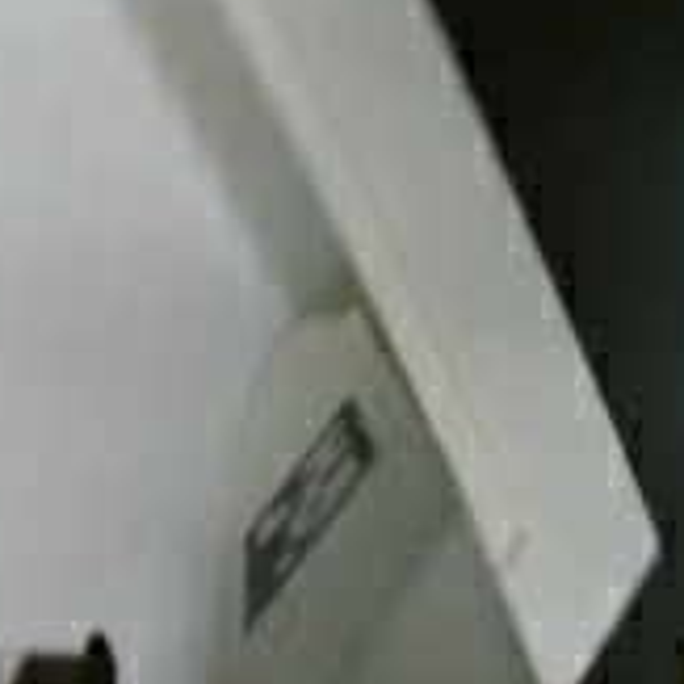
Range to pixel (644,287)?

15.7 centimetres

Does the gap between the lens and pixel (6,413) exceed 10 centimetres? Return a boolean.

true

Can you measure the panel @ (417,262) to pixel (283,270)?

3.6 centimetres

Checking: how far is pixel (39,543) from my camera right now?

14.4 centimetres

